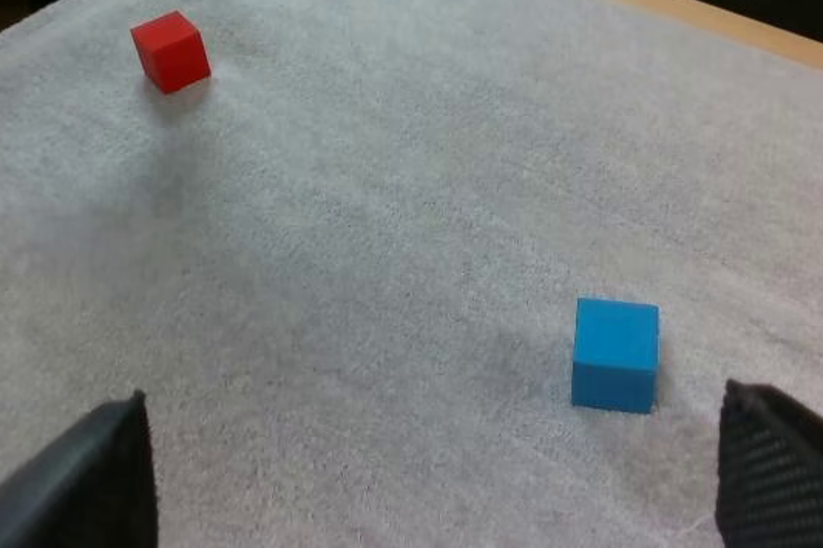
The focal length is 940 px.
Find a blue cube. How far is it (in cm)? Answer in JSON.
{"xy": [616, 335], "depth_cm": 46.7}
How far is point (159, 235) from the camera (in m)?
0.596
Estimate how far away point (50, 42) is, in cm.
76.2
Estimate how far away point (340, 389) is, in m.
0.502
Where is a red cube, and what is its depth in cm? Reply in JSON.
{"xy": [167, 42], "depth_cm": 67.3}
